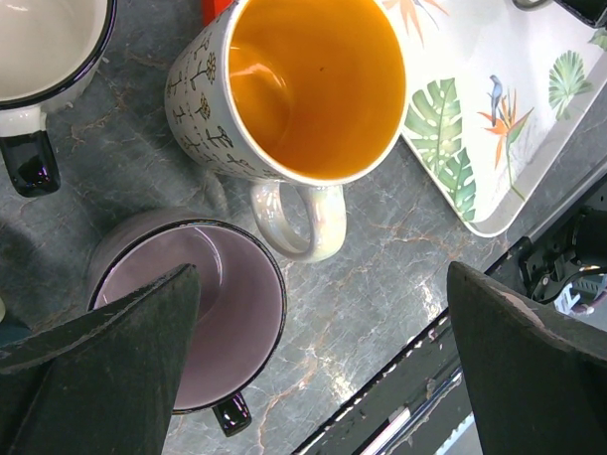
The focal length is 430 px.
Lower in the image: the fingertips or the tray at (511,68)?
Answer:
The fingertips
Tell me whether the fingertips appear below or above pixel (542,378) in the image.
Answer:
Above
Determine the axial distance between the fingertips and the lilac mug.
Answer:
0.010 m
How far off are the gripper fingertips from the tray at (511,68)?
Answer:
0.337 m
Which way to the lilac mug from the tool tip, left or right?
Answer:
Left
